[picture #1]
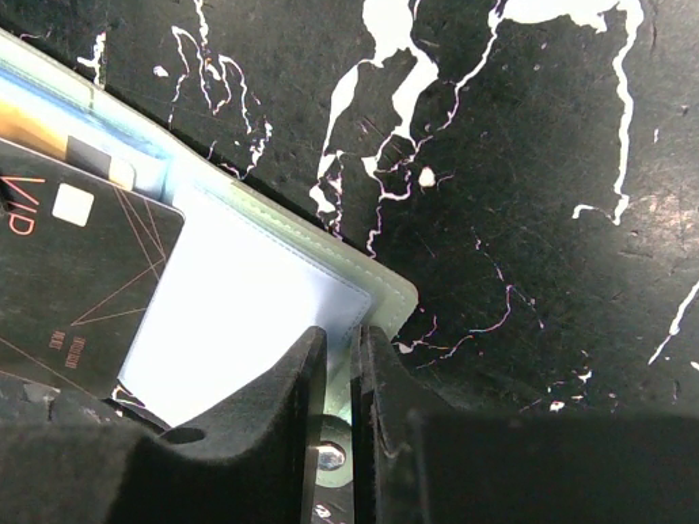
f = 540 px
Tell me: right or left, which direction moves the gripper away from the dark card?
Right.

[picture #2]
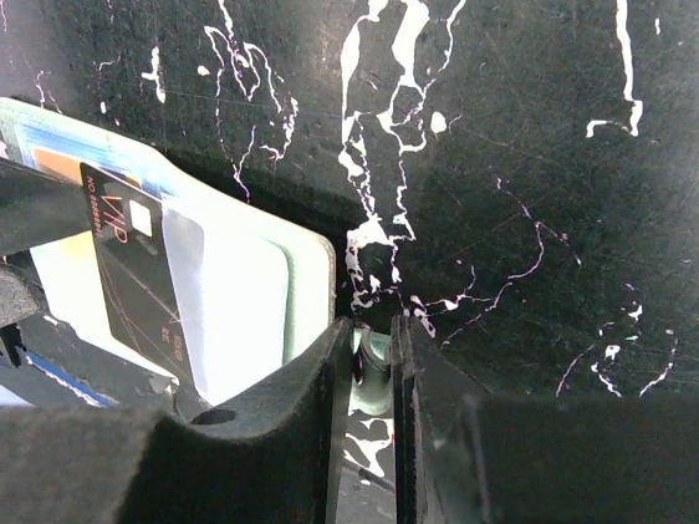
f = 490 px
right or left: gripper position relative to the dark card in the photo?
Right.

